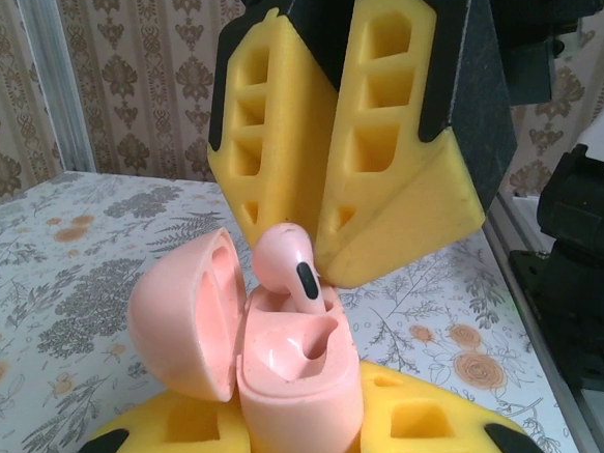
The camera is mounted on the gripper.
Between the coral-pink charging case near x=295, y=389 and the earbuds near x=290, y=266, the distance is 1 inch.
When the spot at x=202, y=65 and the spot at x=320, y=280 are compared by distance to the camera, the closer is the spot at x=320, y=280.
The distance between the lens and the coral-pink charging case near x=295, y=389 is 2 inches.
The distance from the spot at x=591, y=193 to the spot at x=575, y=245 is 2 inches.
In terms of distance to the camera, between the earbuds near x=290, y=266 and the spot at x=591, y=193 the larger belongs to the spot at x=591, y=193.
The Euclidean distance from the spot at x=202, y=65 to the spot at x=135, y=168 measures 10 inches.
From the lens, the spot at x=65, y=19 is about 27 inches away.
